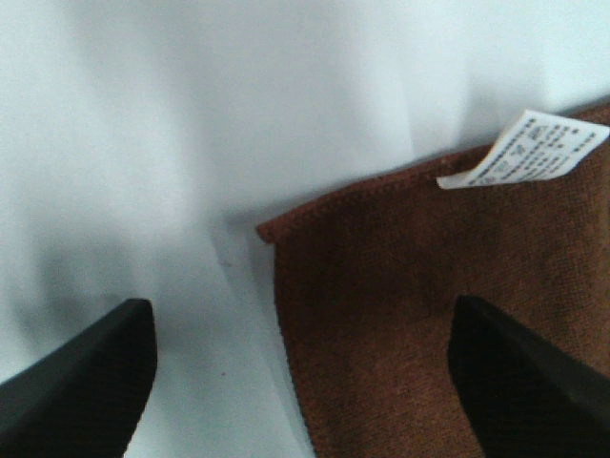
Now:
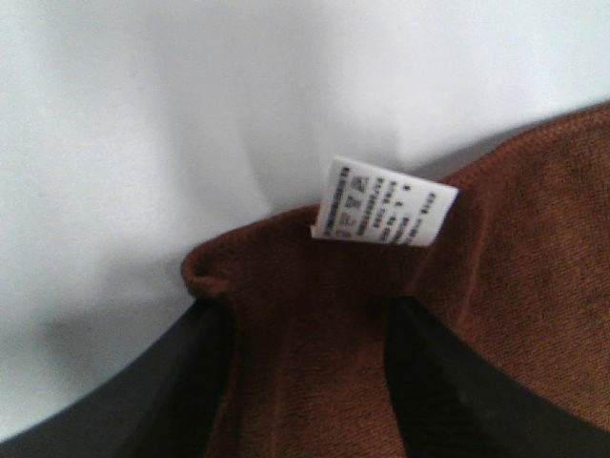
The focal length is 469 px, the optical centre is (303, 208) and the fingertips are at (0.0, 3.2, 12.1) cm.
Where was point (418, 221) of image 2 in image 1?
[565, 159]
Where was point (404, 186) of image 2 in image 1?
[573, 130]
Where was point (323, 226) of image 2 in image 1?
[475, 176]
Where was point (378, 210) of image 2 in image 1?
[538, 154]
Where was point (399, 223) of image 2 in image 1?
[548, 163]
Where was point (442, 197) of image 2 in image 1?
[599, 135]
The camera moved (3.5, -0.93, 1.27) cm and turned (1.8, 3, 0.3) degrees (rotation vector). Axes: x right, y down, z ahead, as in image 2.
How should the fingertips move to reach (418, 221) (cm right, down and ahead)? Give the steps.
Same point in image 1: (565, 159)
Lens distortion: small
Without the rotation = (565, 159) rotated by (-1.8, -3, -0.3) degrees = (533, 174)
Parallax in x = 533 - 418 = 115 px
Pixels from centre = 533 - 303 = 230 px
Depth = (focal length * move right - pixels from centre * move ahead) / parallax = (469 * 3.5 - 230 * 1.27) / 115 = (1641.5 - 292.1) / 115 = 1349.4 / 115 = 11.7 cm
Right of the camera = (x - centre x) * depth / focal length = (418 - 303) * 11.7 / 469 = 2.9 cm
Down from the camera = (y - centre y) * depth / focal length = (221 - 208) * 11.7 / 469 = 0.3 cm
Offset = (right, down, depth) - fingertips = (2.9, 0.3, 11.7) - (0.0, 3.2, 12.1) = (2.9, -2.9, -0.4) cm
Would the fingertips close on that exact spot? no
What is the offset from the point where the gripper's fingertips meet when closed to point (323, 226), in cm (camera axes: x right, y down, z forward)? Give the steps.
Same point in image 1: (475, 176)
Lens distortion: small
Without the rotation = (475, 176) rotated by (-1.8, -3, -0.3) degrees = (447, 190)
Parallax in x = 447 - 323 = 124 px
Pixels from centre = 447 - 303 = 144 px
Depth = (focal length * move right - pixels from centre * move ahead) / parallax = (469 * 3.5 - 144 * 1.27) / 124 = (1641.5 - 182.88) / 124 = 1458.62 / 124 = 11.8 cm
Right of the camera = (x - centre x) * depth / focal length = (323 - 303) * 11.8 / 469 = 0.5 cm
Down from the camera = (y - centre y) * depth / focal length = (226 - 208) * 11.8 / 469 = 0.5 cm
Offset = (right, down, depth) - fingertips = (0.5, 0.5, 11.8) - (0.0, 3.2, 12.1) = (0.5, -2.7, -0.3) cm
Would the fingertips close on that exact spot? no
